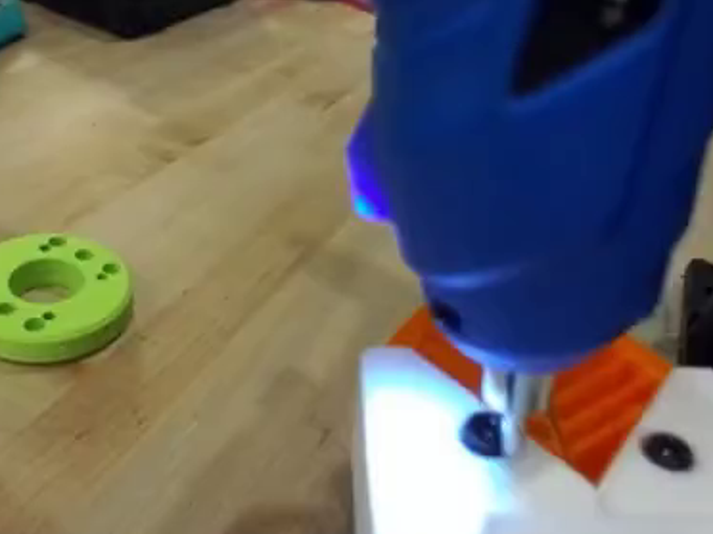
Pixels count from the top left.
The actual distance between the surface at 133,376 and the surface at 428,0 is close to 293 mm.
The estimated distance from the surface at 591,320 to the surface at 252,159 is 453 mm.
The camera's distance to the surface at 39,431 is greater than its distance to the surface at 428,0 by 208 mm.
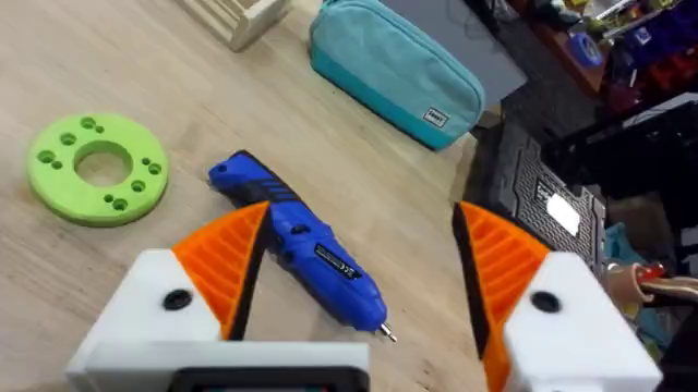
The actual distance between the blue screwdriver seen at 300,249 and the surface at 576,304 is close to 243 mm.
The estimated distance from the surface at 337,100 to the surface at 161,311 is 387 mm.
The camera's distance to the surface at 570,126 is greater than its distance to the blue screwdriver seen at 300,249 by 2518 mm.
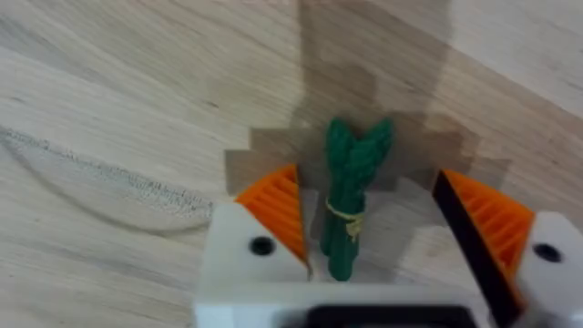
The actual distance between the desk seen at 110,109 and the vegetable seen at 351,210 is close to 141 mm.
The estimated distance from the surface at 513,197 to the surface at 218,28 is 201 mm.
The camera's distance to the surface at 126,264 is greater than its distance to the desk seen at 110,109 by 63 mm.
